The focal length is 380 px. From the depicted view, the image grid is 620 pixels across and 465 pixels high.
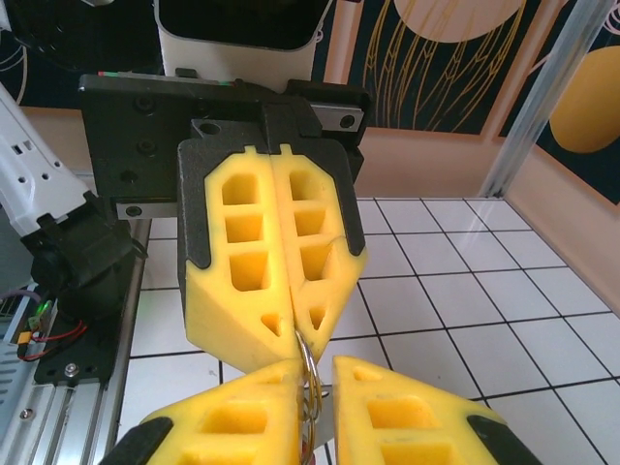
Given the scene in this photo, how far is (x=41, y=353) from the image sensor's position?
0.399 m

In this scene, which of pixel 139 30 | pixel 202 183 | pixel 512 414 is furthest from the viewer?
pixel 512 414

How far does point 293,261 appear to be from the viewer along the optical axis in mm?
103

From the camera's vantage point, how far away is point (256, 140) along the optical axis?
0.117m

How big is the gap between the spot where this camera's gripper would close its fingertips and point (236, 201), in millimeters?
54

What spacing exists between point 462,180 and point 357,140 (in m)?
0.773

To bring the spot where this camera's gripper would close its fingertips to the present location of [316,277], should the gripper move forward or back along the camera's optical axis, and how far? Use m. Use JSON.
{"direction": "forward", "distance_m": 0.021}

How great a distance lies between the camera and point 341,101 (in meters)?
0.147

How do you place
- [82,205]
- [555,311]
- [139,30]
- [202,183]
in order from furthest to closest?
[555,311]
[82,205]
[139,30]
[202,183]

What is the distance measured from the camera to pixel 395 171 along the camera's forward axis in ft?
2.630

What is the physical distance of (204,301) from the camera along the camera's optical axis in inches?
3.79

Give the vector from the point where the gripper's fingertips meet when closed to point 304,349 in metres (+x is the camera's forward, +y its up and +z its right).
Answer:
(0.002, 0.006, -0.003)

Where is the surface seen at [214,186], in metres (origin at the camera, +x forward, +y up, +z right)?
(0.104, 0.014, -0.026)

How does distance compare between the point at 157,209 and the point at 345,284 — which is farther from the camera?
the point at 157,209

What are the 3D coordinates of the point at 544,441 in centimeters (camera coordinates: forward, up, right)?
(42.0, -22.7, 26.1)

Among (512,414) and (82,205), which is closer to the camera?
(82,205)

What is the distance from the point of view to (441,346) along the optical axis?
19.62 inches

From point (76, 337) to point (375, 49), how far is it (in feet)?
1.987

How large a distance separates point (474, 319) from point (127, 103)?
54.1 centimetres

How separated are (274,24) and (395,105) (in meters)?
0.644

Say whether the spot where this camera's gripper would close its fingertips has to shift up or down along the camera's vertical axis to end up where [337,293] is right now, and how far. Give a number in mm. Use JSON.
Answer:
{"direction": "up", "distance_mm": 19}

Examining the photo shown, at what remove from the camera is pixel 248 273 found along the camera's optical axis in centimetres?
10.4

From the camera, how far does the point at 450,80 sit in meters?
0.703

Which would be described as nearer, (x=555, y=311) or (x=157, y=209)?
(x=157, y=209)

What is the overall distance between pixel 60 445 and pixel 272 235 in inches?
15.08

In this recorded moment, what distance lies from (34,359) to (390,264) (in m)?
0.472

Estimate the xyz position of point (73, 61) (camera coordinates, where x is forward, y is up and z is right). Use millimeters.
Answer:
(196, 91, -123)
